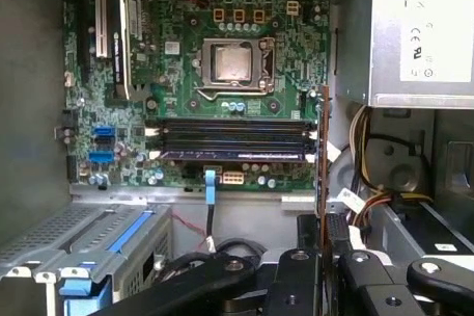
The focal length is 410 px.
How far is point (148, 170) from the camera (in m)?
0.39
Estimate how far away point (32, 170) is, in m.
0.34
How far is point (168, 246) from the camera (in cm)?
39.8
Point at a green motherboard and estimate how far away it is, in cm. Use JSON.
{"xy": [224, 21], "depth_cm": 37.6}
